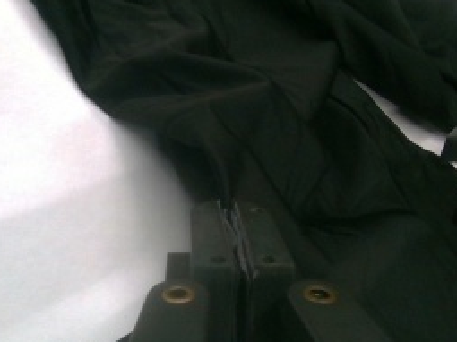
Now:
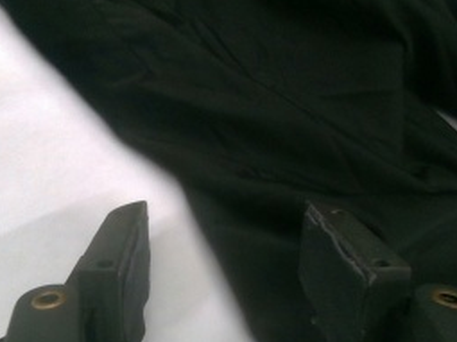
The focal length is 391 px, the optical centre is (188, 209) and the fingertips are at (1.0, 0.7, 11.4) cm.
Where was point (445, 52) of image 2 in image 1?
[387, 53]
